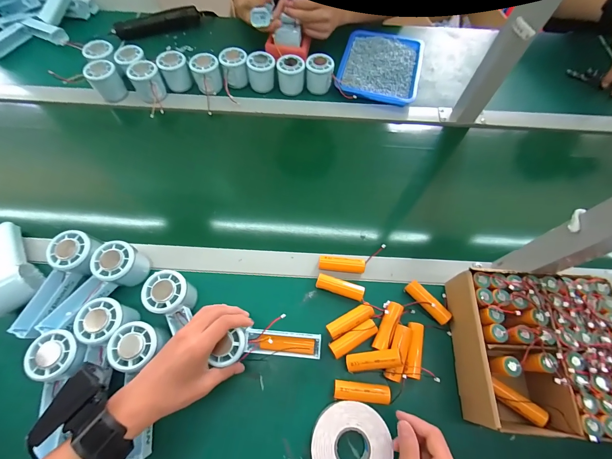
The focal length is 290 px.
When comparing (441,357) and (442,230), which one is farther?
(442,230)

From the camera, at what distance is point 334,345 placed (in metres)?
0.393

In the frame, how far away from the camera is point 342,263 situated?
44.5 cm

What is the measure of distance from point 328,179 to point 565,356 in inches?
38.49

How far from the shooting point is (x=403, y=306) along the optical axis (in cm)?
41.5

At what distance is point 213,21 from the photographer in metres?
0.735

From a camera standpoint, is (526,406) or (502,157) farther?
(502,157)

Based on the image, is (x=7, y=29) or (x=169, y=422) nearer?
(x=169, y=422)

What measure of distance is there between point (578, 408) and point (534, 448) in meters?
0.090

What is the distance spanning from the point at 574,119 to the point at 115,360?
0.926 m

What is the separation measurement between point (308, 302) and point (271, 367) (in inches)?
4.04

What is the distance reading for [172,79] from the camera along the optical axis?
23.70 inches

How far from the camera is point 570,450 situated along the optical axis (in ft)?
1.240

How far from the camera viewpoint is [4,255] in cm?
42.9

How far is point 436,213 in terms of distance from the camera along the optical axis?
4.829 ft

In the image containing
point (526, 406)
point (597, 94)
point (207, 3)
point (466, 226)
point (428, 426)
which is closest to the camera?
point (428, 426)

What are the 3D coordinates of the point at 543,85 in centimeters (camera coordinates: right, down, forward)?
(58.7, -35.6, 70.6)

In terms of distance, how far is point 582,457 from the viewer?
1.248ft

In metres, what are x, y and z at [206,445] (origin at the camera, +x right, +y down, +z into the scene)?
(-0.125, 0.272, 0.358)

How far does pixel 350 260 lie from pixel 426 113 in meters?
0.381

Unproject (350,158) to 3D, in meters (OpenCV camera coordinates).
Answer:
(0.183, -0.291, 1.163)

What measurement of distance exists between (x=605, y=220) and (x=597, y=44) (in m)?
0.716

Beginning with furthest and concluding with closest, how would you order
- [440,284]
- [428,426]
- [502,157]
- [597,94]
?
1. [502,157]
2. [597,94]
3. [440,284]
4. [428,426]
